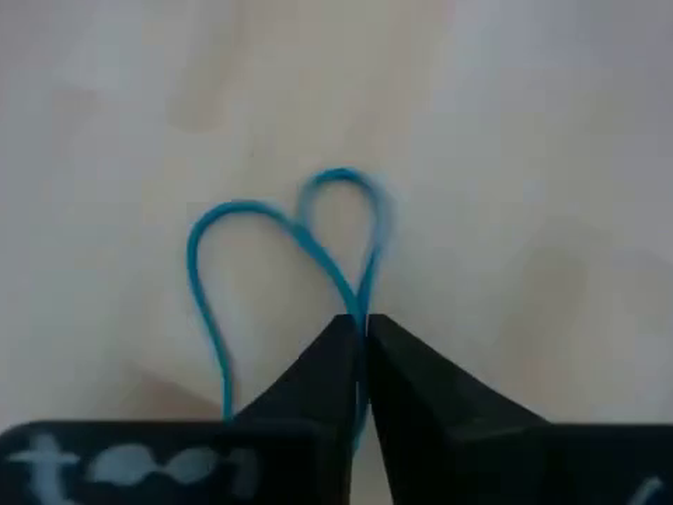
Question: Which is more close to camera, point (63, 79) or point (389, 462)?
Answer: point (389, 462)

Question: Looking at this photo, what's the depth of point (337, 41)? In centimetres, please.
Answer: 13.0

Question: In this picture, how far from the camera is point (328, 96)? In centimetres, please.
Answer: 12.6

